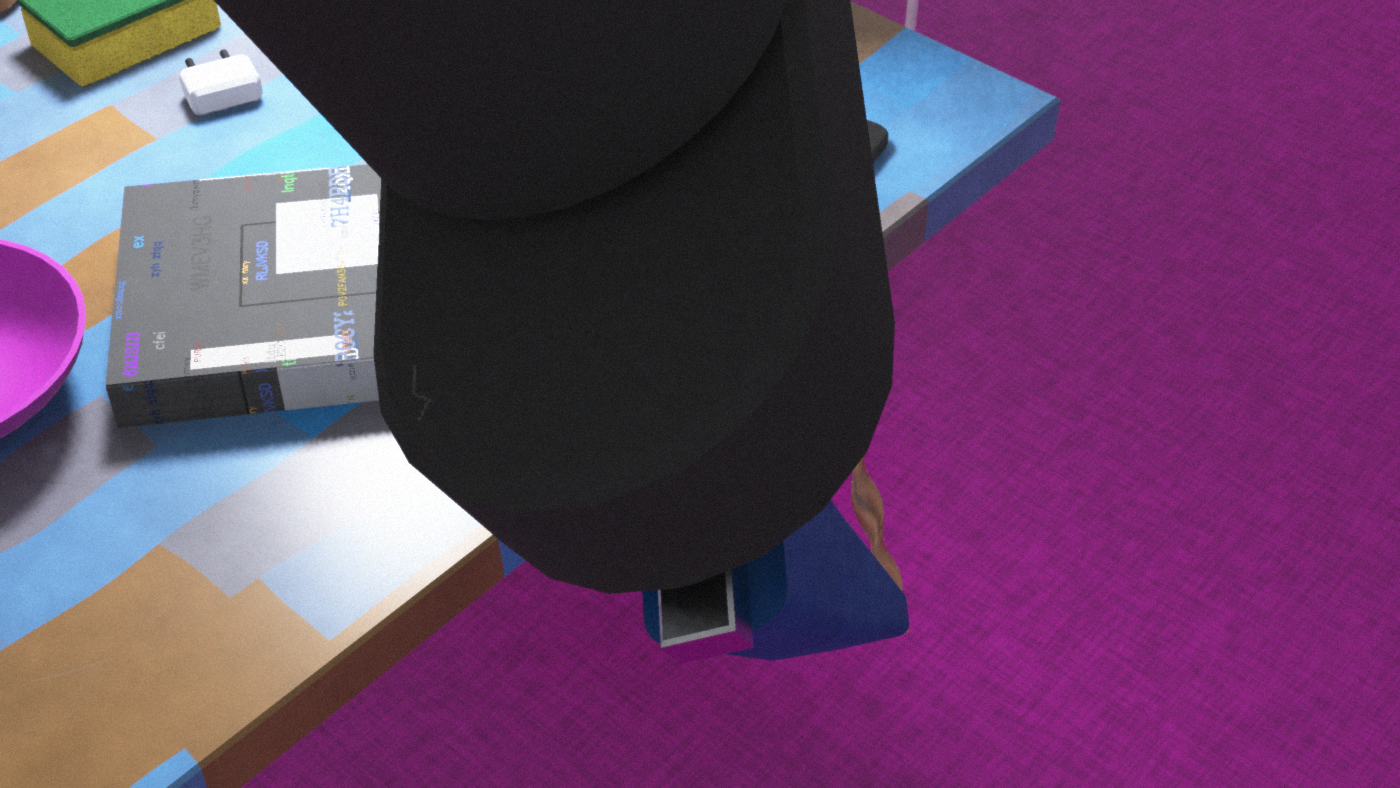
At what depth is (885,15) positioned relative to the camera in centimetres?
275.2

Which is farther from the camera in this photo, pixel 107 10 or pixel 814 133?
pixel 107 10

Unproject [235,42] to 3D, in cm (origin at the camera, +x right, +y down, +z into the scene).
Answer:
(-25.7, -19.5, 101.0)

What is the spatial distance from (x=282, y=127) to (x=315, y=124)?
0.017m

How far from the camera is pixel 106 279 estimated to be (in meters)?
0.866

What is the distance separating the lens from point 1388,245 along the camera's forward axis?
93.50 inches

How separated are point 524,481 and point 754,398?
2.4cm

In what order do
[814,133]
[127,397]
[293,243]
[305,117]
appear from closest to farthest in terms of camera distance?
[814,133] < [127,397] < [293,243] < [305,117]

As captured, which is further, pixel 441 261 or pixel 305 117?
pixel 305 117

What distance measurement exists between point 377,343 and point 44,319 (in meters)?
0.684

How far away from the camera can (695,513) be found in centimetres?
17.9

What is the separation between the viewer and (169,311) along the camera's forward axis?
81.2 cm

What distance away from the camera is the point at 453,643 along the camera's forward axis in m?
1.896

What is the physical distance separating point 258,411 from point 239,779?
0.177 m

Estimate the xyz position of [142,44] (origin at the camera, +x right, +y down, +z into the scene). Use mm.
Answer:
(-302, -189, 987)

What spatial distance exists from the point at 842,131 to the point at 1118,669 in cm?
176.3

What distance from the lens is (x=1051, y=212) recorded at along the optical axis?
2.417 m

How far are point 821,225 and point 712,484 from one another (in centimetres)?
2.8

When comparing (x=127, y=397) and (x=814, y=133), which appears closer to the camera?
(x=814, y=133)

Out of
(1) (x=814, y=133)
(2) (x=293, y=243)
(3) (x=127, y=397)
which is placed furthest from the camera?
(2) (x=293, y=243)

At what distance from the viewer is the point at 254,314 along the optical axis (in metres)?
0.811

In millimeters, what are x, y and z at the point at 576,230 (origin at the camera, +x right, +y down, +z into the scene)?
(-13, -17, 190)

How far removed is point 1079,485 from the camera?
2065 mm
